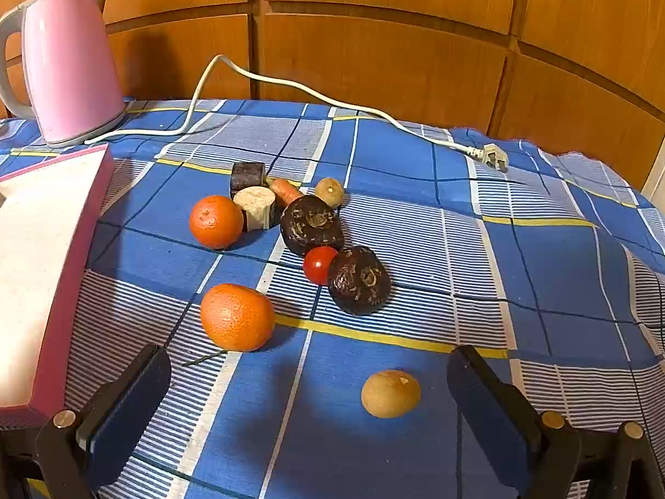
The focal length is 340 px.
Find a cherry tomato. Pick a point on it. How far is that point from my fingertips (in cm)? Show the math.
Where the fingertips would meet: pixel (312, 339), depth ~ 12.9 cm
Cherry tomato: pixel (319, 265), depth ~ 21.9 cm
Forward = object depth - fingertip depth = 21.9 - 12.9 = 9.0 cm
Right of the fingertips ~ 0.5 cm
Down from the fingertips ~ -2.4 cm
Distance = sqrt(forward**2 + right**2 + down**2) = sqrt(9.0**2 + 0.5**2 + (-2.4)**2) = 9.3 cm
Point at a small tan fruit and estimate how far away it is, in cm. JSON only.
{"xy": [390, 394], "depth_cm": 14.8}
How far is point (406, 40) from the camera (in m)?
0.41
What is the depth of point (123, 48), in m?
0.47
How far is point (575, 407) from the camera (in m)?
0.15
